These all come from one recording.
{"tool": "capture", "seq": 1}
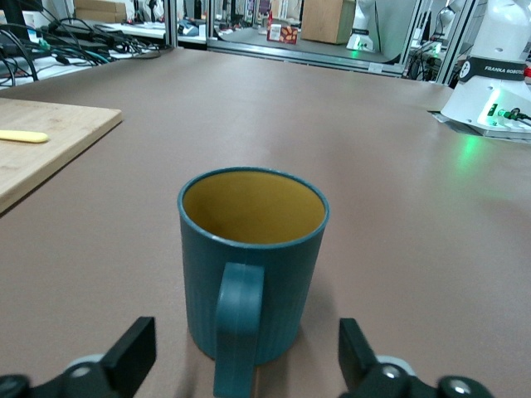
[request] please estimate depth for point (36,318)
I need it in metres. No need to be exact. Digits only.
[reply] 0.20
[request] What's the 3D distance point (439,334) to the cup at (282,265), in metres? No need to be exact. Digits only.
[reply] 0.15
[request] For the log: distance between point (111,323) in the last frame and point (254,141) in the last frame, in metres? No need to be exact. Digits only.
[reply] 0.37
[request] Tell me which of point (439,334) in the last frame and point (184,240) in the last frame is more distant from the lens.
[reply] point (439,334) in the last frame
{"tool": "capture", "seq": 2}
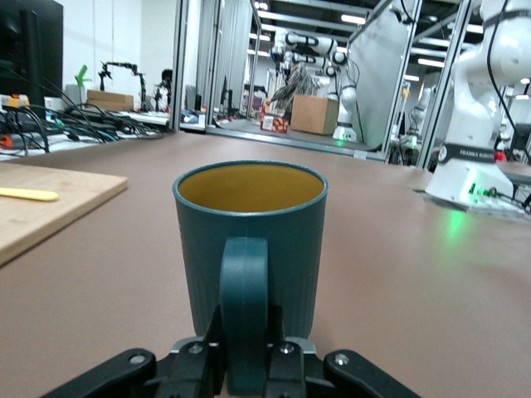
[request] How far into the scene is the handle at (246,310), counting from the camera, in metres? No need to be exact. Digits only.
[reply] 0.11
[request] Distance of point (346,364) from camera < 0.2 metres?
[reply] Yep.
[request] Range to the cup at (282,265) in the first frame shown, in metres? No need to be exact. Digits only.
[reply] 0.15
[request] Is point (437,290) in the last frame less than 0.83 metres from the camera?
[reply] Yep.
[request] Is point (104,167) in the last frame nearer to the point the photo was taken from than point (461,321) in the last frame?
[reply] Nope.
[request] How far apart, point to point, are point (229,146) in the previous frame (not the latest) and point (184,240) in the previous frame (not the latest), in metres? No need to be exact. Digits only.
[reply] 0.34
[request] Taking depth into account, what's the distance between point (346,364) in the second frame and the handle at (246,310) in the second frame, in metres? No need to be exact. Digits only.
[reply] 0.04
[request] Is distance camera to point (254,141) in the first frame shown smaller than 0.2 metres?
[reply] Nope.
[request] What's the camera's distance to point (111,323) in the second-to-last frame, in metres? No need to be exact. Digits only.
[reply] 0.21
